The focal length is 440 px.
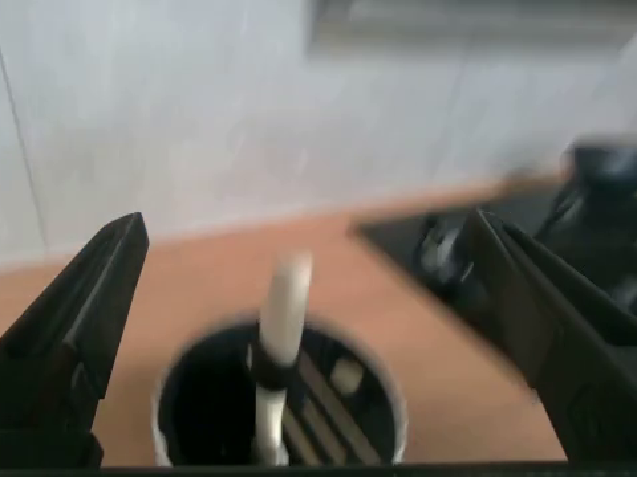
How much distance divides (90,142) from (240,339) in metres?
0.457

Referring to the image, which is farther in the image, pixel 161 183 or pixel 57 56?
pixel 161 183

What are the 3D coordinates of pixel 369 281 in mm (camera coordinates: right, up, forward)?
(80, -70, 712)

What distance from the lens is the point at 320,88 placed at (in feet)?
2.406

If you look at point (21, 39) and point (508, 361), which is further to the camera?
point (508, 361)

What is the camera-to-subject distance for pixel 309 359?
0.908 feet

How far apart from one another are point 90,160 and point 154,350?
0.297 m

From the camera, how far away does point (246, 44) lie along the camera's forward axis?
0.626 meters

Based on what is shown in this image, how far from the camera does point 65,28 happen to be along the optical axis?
0.498 m

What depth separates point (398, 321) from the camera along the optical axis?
64.0cm

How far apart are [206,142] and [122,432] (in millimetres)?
438

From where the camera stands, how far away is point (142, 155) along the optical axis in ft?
2.075

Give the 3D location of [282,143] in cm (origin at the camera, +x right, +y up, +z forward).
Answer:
(-6.5, 16.4, 75.3)

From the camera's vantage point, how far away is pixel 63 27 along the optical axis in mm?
496

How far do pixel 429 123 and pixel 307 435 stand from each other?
81.2 cm

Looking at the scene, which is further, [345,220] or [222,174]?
[345,220]

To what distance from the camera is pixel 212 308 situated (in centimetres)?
58.3
